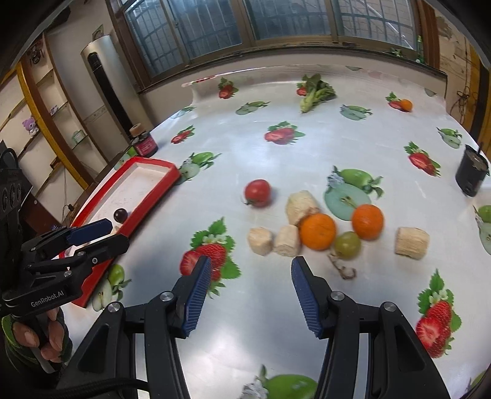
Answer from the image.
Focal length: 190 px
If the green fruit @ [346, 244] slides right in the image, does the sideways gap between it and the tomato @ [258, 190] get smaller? No.
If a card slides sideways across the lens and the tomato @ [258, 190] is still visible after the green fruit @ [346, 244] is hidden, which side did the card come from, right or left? Right.
